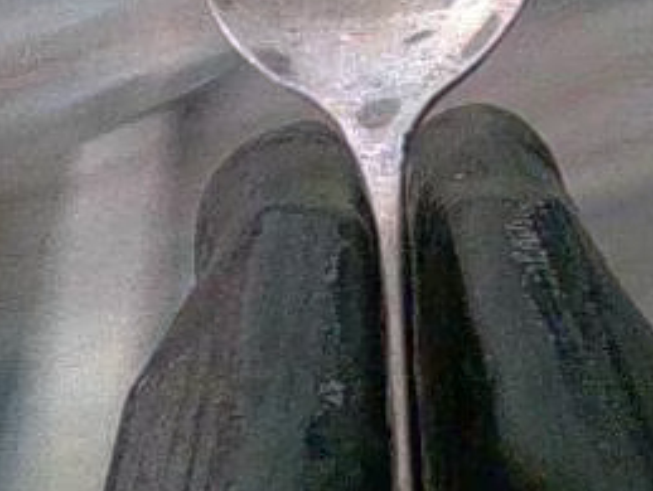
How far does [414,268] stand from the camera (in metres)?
0.082

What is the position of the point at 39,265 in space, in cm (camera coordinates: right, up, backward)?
(-4.9, -0.3, -17.2)

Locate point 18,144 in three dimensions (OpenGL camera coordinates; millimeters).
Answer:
(-60, 20, -195)

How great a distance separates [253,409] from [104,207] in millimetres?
121

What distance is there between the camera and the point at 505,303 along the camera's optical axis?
2.63 inches

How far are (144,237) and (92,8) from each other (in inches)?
3.08

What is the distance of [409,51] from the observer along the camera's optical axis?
0.369 ft

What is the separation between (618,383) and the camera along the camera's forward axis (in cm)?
6.3

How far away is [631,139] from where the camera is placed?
6.17 inches

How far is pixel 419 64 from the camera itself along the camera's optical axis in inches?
4.40

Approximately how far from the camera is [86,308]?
16.2 centimetres

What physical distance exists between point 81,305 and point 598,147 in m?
0.084

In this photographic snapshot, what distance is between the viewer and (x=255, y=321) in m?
0.066

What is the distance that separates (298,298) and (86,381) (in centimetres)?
9.4

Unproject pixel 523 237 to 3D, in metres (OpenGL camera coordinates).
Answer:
(0.013, 0.001, -0.071)

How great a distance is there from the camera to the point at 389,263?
87 millimetres
